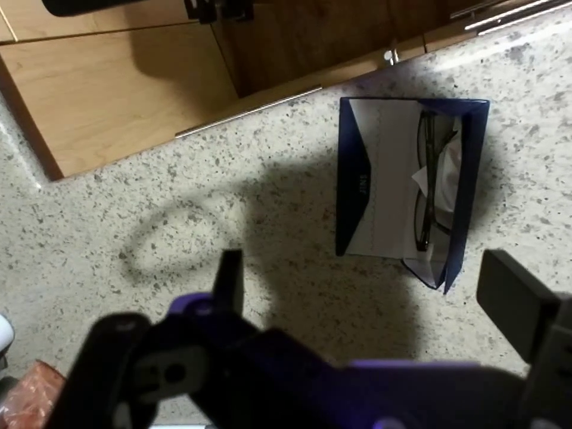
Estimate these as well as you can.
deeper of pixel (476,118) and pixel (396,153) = Pixel (396,153).
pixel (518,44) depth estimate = 358 mm.
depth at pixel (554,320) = 114 mm.
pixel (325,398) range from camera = 76 mm.
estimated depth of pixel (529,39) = 355 mm.
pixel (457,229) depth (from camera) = 395 mm.
